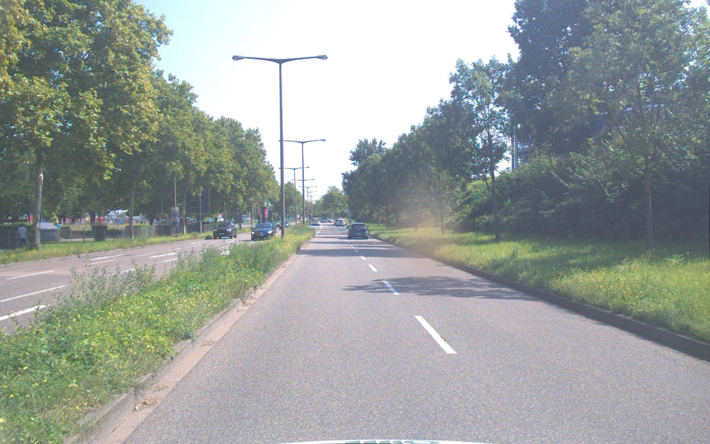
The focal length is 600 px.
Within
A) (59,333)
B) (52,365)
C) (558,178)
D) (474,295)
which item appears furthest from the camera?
(558,178)

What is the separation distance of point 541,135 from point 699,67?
1921cm

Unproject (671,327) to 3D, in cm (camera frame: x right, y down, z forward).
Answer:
(421, 140, 809)

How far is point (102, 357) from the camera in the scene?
5.24m

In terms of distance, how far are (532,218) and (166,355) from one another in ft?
95.5

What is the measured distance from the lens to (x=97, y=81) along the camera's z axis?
33741mm

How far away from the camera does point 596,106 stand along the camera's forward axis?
722 inches

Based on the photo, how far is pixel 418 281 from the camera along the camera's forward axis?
636 inches

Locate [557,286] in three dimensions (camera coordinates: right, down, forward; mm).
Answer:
(3970, 1312, 12031)

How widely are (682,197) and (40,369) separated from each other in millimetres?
18639

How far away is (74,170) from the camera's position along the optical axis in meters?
40.5

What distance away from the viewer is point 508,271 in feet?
51.5

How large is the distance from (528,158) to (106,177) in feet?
101

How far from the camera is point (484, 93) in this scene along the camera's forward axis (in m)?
29.8

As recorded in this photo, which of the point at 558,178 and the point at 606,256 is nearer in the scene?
the point at 606,256

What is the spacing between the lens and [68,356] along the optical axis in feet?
18.1

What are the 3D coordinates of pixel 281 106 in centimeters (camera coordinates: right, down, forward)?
(-443, -592, 3320)

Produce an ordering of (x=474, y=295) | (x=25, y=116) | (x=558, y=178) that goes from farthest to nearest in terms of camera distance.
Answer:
(x=558, y=178) → (x=25, y=116) → (x=474, y=295)

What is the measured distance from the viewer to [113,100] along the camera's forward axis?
28.1 meters

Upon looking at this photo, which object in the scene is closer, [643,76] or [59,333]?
[59,333]

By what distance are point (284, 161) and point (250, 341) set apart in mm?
25977

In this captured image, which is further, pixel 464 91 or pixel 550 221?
pixel 464 91

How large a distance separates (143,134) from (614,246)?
21.2 meters
